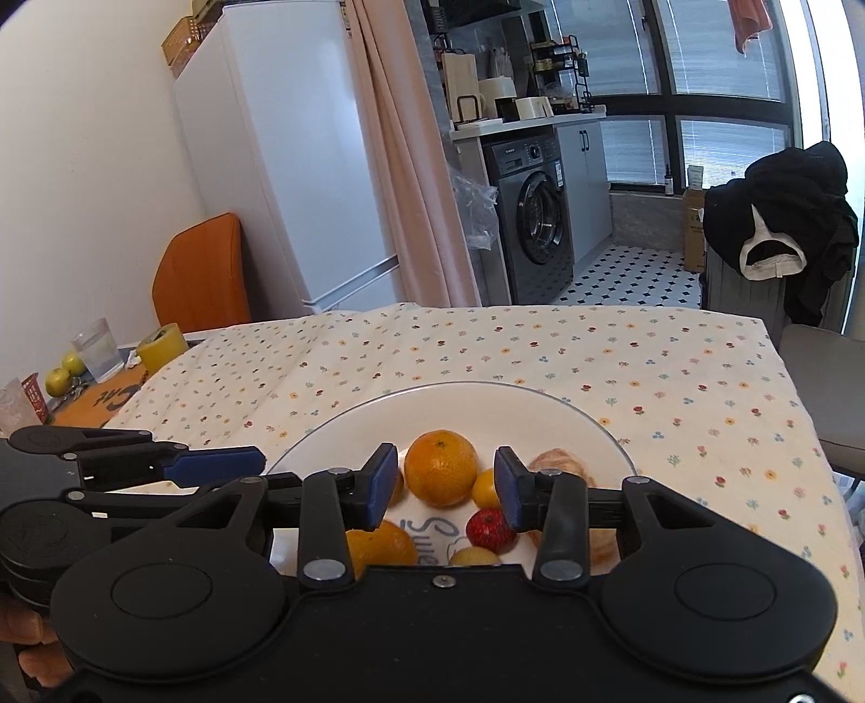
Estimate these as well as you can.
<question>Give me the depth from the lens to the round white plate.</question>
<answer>About 0.235 m.</answer>
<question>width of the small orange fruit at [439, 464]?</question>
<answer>About 0.040 m.</answer>
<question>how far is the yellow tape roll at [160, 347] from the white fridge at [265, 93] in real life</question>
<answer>About 0.686 m.</answer>
